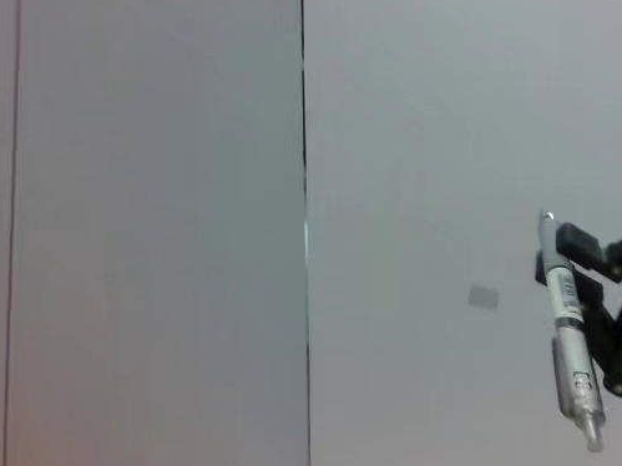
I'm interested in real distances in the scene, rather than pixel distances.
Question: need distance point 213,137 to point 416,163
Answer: 23.4 centimetres

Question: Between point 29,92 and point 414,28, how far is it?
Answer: 46.0 centimetres

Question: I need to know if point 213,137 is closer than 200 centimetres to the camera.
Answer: yes

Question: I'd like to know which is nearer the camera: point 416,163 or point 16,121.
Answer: point 16,121

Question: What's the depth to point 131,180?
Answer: 60.7 centimetres

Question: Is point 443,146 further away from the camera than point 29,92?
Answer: yes

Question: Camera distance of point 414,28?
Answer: 84.1 centimetres

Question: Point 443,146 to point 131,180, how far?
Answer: 35.4 centimetres

